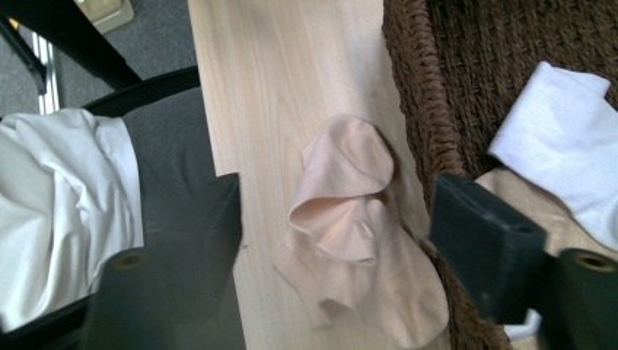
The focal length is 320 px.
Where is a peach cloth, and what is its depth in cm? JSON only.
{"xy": [350, 260], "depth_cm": 21.0}
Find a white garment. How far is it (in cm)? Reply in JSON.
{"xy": [69, 180], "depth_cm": 29.8}
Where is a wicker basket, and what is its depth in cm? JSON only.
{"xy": [468, 47], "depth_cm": 24.9}
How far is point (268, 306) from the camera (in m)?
0.252
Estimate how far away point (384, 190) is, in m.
0.250
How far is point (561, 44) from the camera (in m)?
0.237
